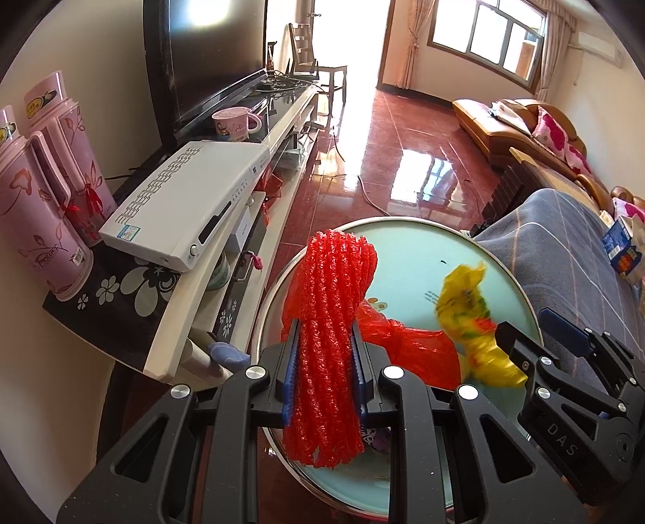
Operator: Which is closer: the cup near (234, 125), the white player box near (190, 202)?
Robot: white player box
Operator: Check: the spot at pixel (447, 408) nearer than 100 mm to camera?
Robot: Yes.
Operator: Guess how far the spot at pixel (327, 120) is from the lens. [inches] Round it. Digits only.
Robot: 72
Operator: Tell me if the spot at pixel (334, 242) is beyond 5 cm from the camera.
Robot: Yes.
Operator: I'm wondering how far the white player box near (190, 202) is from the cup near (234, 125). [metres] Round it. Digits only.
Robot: 0.32
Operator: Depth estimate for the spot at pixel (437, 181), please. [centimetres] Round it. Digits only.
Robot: 139
